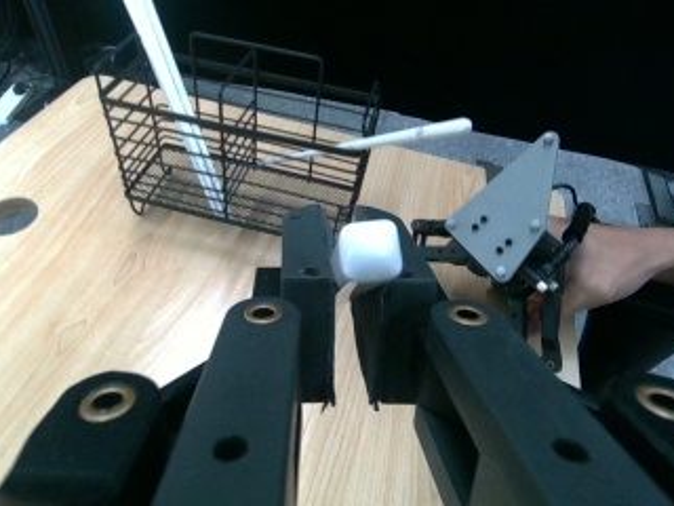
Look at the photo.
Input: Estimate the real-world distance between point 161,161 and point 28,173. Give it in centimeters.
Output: 13.7 centimeters
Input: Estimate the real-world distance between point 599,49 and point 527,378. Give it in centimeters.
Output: 124.2 centimeters
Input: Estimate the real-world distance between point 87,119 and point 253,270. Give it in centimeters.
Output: 30.0 centimeters
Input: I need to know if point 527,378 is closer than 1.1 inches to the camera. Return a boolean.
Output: False
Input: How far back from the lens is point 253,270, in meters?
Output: 0.398 meters
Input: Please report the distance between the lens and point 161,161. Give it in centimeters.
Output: 45.0 centimeters
